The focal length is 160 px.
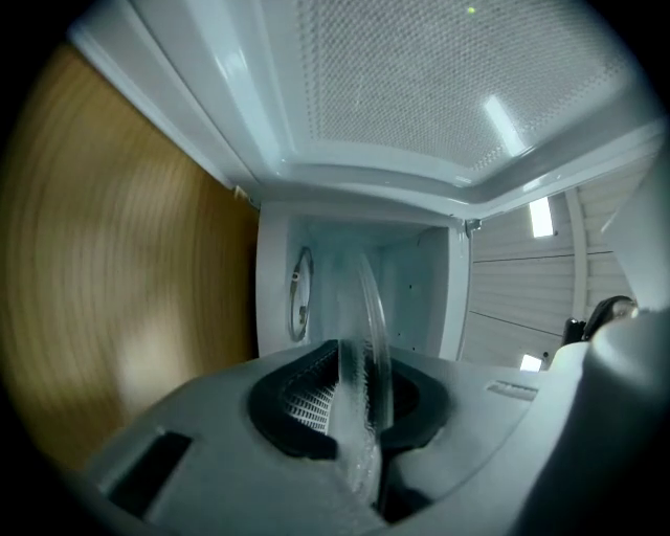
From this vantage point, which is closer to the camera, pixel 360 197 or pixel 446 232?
pixel 360 197

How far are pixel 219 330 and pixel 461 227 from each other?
0.264 meters

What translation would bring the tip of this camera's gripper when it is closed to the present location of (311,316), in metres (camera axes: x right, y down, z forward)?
(-0.071, 0.074, 0.272)

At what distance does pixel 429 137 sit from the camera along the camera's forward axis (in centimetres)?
6.5

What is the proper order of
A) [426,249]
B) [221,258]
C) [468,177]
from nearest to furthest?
[468,177]
[221,258]
[426,249]

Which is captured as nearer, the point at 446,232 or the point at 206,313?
the point at 206,313

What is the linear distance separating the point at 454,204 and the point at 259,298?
19.8 cm

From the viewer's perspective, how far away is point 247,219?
5.82 inches

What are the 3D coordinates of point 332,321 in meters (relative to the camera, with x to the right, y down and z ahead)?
(-0.012, 0.151, 0.411)

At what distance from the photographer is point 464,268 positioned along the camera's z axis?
15.2 centimetres

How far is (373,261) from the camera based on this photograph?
1.286 ft

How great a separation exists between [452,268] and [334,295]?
0.292 m

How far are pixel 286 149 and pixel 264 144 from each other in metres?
0.016

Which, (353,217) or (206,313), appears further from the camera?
(353,217)

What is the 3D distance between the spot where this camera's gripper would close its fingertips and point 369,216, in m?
0.110

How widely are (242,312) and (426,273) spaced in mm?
229

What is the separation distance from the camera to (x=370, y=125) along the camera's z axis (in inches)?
2.51

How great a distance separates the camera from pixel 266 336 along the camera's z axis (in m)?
0.142

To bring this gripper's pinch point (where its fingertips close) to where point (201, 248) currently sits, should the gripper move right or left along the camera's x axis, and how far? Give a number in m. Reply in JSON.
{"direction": "left", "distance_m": 0.102}

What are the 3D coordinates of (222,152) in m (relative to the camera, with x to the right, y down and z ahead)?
(-0.063, -0.063, 0.064)

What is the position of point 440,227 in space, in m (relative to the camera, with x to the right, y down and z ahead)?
(0.123, -0.046, 0.166)

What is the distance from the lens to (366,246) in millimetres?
387

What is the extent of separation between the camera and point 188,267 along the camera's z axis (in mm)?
80

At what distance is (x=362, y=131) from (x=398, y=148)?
0.025 meters

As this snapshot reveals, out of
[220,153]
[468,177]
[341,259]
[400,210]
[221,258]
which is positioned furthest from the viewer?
[341,259]

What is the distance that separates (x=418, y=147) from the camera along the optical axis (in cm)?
7.4

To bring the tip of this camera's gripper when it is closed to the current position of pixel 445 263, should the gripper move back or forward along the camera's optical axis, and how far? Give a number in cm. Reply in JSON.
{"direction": "forward", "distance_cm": 4.9}
